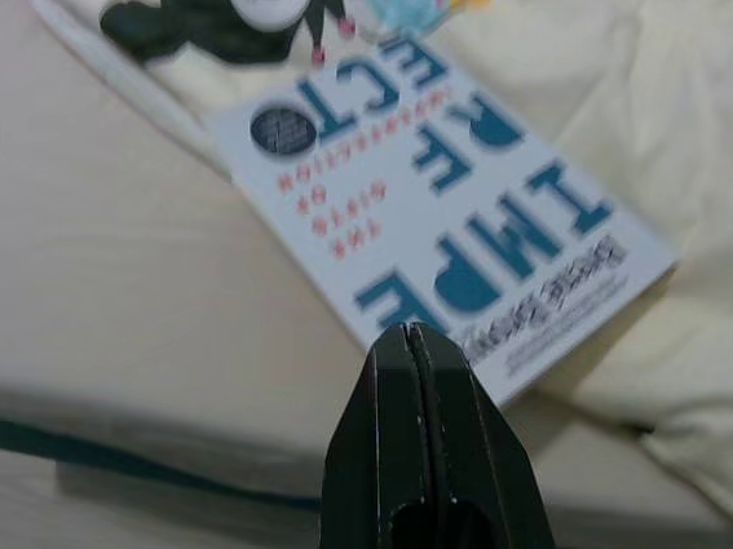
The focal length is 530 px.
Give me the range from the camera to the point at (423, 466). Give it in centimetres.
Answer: Approx. 6.9 centimetres
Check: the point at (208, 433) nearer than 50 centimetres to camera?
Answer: Yes
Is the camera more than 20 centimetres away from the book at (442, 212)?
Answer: Yes
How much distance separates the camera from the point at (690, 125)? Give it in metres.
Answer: Approx. 0.253 metres
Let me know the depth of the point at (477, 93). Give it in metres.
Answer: Approx. 0.285 metres
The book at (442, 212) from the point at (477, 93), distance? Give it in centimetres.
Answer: Approx. 7.9 centimetres
